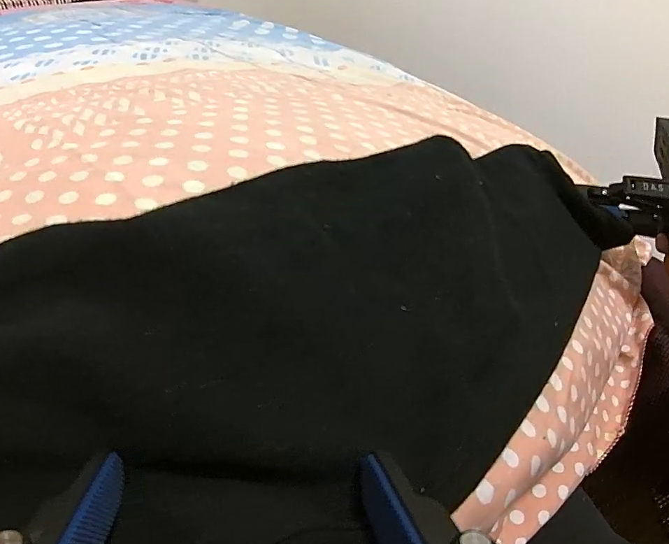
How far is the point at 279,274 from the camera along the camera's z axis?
0.482 ft

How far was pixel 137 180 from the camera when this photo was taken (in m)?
0.197

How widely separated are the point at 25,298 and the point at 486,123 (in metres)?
0.636

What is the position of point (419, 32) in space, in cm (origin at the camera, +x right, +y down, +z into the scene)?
(37.4, -92.9, 145.3)

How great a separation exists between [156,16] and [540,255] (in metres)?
0.934

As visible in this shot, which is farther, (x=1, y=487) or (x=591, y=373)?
(x=591, y=373)

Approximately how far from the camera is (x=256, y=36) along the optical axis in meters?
0.741

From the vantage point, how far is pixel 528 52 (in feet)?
4.012

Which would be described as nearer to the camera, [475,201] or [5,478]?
[5,478]

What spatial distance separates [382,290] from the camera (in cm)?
16.9

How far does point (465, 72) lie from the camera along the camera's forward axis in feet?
4.603

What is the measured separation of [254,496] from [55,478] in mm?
57

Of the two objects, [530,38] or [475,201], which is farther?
[530,38]

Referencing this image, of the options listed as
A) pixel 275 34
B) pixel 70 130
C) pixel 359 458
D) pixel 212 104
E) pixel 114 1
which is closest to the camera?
pixel 359 458

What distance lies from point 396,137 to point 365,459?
0.909 ft

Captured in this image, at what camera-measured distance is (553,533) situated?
20.5 cm

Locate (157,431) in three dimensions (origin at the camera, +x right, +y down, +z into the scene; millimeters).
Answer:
(-46, 42, 100)

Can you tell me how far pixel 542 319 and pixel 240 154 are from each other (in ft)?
0.635

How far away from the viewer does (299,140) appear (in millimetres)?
271

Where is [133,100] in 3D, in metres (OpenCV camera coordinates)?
(-0.151, -0.145, 0.297)

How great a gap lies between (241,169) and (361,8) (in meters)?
1.736

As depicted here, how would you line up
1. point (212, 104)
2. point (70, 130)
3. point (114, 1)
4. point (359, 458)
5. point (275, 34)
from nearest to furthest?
point (359, 458), point (70, 130), point (212, 104), point (275, 34), point (114, 1)

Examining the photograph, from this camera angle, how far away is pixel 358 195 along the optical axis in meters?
0.199
